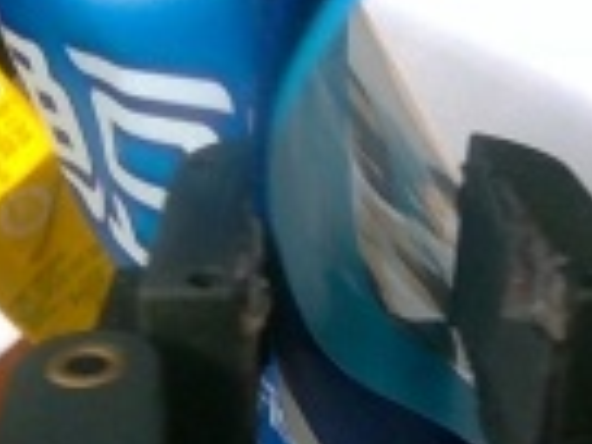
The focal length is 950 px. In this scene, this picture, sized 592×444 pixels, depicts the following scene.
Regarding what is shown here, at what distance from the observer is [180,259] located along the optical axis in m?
0.08

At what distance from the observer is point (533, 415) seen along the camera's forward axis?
8.0cm

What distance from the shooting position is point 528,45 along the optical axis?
357 mm

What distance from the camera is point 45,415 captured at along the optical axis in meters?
0.07

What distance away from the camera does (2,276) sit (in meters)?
0.24

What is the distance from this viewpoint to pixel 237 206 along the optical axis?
0.293ft

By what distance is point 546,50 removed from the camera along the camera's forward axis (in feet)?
1.16

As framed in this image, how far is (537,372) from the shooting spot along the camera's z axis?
0.260 feet
